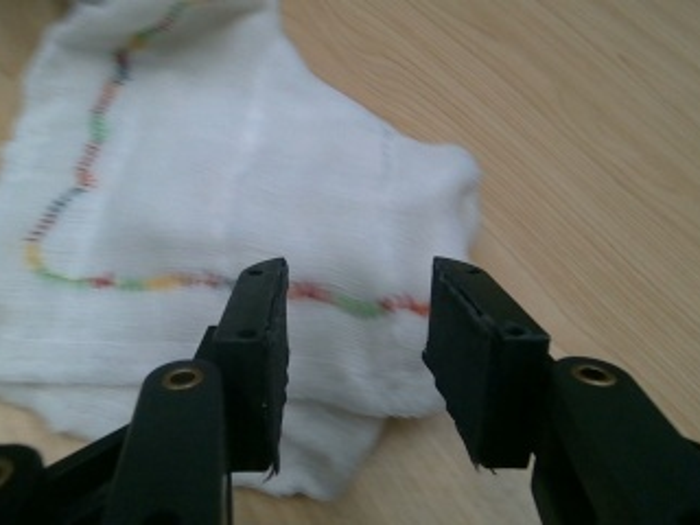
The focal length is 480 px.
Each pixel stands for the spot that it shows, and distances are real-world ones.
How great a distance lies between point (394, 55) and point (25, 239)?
18.7 centimetres

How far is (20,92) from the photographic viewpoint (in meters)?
0.184

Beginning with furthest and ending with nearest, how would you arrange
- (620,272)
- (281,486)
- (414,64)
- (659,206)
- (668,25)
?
(668,25) > (414,64) > (659,206) > (620,272) > (281,486)

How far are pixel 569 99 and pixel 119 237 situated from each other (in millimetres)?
226

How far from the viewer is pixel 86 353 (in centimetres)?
13.3

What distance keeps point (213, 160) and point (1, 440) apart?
0.107 metres

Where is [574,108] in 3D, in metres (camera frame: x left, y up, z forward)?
(-0.113, 0.078, 0.247)

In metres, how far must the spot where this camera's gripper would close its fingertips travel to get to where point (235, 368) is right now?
0.049

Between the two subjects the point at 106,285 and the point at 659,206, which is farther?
the point at 659,206

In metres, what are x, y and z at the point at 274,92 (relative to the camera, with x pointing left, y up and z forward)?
(0.030, 0.067, 0.187)

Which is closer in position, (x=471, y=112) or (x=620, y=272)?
(x=620, y=272)

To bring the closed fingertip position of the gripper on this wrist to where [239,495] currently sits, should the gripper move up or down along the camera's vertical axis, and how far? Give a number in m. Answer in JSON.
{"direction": "down", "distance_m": 0.057}

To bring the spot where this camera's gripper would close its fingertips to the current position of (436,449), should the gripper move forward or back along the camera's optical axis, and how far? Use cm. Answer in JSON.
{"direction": "forward", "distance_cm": 3.1}

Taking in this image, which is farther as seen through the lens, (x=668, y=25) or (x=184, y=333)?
(x=668, y=25)

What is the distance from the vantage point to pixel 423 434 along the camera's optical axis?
0.144 meters

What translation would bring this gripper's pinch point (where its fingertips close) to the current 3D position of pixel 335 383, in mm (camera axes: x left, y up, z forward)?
(6, -28, 22)

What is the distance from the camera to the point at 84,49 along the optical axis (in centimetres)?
19.1

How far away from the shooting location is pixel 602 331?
0.179 metres

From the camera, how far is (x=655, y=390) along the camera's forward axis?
17.0 centimetres

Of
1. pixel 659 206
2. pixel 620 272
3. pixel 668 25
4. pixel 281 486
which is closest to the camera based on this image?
pixel 281 486

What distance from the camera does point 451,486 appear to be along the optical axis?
5.49 inches

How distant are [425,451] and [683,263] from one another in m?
0.142

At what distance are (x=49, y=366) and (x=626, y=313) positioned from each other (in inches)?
7.77

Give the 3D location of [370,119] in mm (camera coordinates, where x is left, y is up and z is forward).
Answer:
(-8, 57, 190)

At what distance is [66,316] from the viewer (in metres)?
0.138

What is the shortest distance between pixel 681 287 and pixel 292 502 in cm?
17.2

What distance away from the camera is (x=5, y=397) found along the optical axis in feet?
0.412
